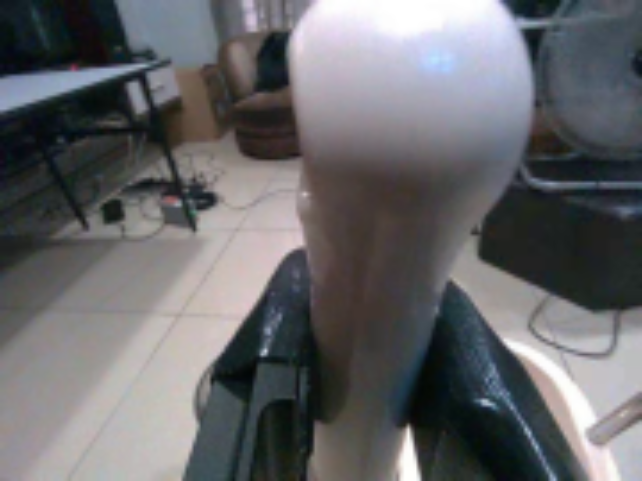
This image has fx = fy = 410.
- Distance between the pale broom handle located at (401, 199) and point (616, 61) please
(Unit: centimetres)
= 109.6
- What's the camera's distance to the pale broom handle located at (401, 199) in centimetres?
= 5.9
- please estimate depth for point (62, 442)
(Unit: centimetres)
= 90.5
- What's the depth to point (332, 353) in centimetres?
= 6.4
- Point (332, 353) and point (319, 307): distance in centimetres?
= 0.9
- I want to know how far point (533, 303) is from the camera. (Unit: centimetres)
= 109.8
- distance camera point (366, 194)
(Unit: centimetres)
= 5.9
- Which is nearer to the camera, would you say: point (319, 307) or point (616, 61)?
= point (319, 307)
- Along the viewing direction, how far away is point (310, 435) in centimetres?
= 6.1
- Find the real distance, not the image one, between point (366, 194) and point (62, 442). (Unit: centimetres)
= 112.9
